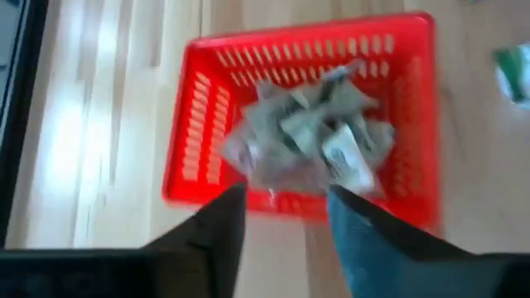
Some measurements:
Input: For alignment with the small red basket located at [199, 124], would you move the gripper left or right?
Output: Left
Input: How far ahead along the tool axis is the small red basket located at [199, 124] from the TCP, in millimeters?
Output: 88 mm
